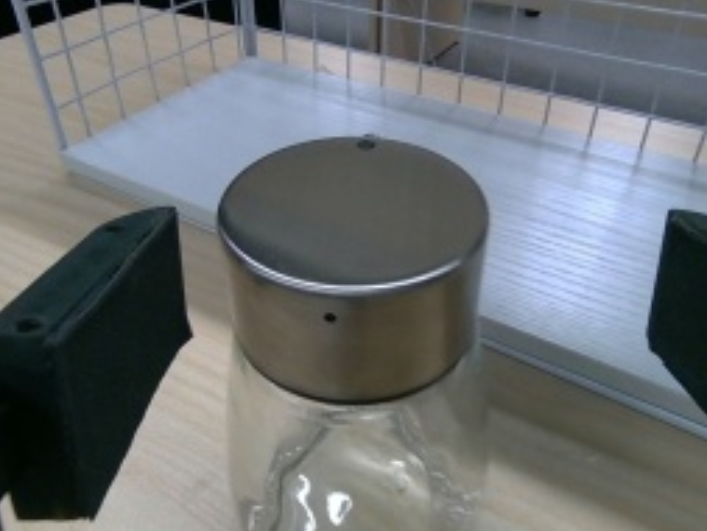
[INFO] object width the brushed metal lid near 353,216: 4.3 centimeters.
